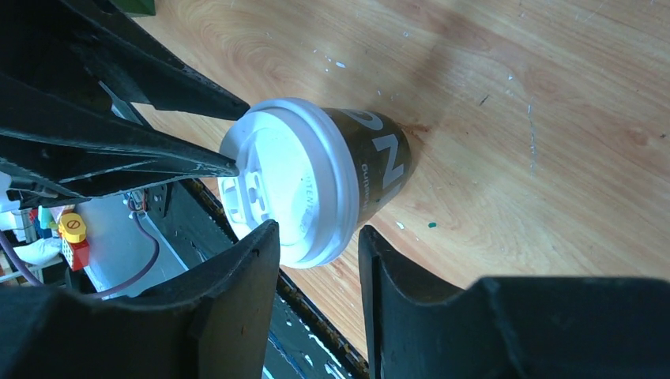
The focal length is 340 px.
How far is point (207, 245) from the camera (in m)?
0.441
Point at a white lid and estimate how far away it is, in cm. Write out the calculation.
Pixel: (294, 187)
Edge pixels: (271, 100), (304, 267)
Apparent size = sqrt((304 - 271)^2 + (267 - 100)^2) = 170 px
Actual size ≈ 8.3 cm
Distance from the camera = focal length * actual size / apparent size = 340 * 8.3 / 170 = 16.6 cm
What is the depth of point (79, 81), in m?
0.165
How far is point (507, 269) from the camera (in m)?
0.209
